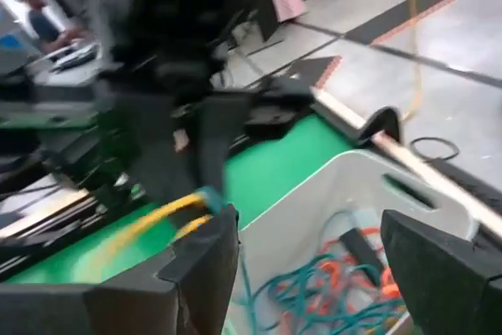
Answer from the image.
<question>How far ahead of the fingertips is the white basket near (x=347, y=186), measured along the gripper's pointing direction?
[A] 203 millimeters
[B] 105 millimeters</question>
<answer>[A]</answer>
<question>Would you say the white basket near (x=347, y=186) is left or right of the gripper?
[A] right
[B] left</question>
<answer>[A]</answer>
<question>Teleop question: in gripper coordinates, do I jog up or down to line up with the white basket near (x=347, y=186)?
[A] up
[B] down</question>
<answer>[B]</answer>
